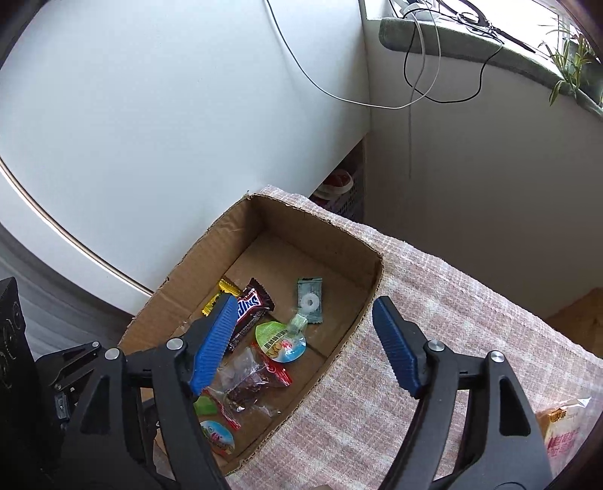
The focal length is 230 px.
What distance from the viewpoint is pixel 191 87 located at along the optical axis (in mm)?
191

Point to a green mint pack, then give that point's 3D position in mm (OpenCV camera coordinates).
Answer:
(310, 300), at (8, 59, 216)

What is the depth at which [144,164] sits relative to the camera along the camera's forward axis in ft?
0.634

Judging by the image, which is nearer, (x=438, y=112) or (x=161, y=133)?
(x=161, y=133)

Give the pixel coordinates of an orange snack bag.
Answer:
(565, 434)

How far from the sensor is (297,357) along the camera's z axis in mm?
180

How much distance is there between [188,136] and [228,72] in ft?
0.299

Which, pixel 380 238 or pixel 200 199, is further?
pixel 200 199

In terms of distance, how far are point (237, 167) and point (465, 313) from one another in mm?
328

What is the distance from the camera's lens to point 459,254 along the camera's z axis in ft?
2.092

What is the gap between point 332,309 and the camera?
21.5cm

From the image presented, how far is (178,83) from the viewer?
0.176m

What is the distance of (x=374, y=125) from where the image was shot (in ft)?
1.775

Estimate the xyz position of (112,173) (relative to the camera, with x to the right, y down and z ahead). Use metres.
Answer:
(-0.187, -0.065, 0.166)

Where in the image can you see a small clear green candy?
(296, 324)

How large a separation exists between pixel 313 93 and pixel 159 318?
15.82 inches

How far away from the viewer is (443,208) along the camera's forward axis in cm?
56.8

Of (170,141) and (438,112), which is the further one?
(438,112)

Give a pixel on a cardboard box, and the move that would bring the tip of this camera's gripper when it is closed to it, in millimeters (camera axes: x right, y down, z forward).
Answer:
[264,211], offset (-44, -67, 128)

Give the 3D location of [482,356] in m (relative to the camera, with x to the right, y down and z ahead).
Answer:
(0.176, 0.115, 0.155)

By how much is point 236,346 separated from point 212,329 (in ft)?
0.494
